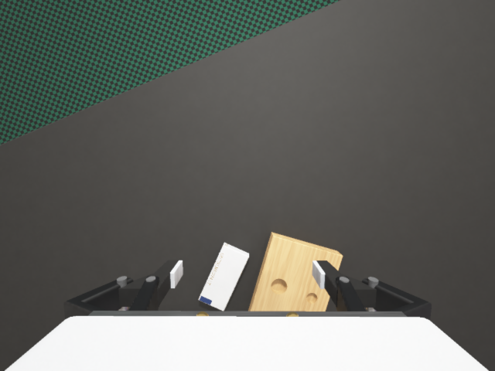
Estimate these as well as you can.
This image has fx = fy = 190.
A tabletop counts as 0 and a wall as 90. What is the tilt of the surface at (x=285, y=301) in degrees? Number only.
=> 0
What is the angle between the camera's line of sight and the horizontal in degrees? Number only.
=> 87
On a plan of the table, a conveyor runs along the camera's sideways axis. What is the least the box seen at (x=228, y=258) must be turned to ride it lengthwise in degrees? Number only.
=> 66
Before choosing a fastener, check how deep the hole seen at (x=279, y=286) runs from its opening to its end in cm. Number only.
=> 0.6
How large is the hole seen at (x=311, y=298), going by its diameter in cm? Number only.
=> 1.1
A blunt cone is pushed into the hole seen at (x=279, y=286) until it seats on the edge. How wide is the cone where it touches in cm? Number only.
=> 1.5
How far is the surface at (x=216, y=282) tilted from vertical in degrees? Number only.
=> 90
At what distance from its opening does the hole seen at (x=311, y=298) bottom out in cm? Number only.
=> 0.4
